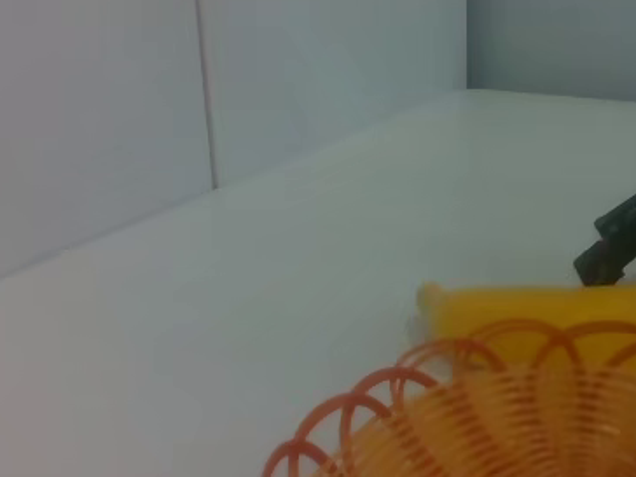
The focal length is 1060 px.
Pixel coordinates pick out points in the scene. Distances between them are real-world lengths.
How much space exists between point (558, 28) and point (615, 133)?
0.614 ft

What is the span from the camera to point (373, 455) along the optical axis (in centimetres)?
32.5

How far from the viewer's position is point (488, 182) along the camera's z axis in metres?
0.704

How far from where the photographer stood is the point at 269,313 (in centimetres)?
51.8

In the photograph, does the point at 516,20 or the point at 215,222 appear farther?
the point at 516,20

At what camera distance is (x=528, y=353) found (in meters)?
0.418

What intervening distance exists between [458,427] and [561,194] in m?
0.355

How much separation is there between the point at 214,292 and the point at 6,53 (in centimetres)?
16.3

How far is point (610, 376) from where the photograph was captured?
354 mm

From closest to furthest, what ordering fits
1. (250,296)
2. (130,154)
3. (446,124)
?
(250,296), (130,154), (446,124)

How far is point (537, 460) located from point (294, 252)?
0.278m

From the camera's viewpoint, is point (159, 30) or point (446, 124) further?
point (446, 124)

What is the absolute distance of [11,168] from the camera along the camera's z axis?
57.6 cm

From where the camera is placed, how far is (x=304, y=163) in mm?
773

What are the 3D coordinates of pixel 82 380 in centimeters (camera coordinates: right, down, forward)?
(-10.0, 6.1, 46.5)

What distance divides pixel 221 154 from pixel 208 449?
0.343 m

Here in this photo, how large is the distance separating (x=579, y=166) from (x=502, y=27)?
11.90 inches

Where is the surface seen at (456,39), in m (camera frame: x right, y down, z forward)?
(0.128, -0.184, 0.974)

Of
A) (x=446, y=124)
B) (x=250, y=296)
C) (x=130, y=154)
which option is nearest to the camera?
(x=250, y=296)

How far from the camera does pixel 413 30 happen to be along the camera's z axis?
2.973 feet

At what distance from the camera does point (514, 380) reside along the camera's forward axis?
14.00 inches

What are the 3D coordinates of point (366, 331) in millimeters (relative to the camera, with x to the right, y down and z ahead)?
(22, 43, 491)

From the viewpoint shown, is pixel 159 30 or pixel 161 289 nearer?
pixel 161 289
